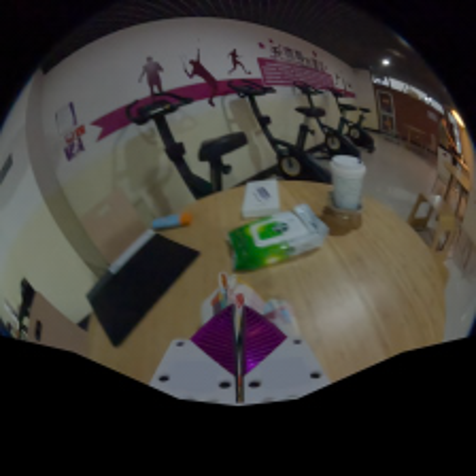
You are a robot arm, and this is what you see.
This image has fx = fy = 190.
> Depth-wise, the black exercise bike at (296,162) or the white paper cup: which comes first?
Pretty sure it's the white paper cup.
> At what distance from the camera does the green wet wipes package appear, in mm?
That's 387 mm.
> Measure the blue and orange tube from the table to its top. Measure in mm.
Its top is 23 mm up.
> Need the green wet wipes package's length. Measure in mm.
I'd put the green wet wipes package at 203 mm.
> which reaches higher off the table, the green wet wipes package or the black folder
The green wet wipes package is taller.
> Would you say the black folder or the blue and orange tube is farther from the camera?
That would be the blue and orange tube.
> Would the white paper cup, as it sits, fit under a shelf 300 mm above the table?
yes
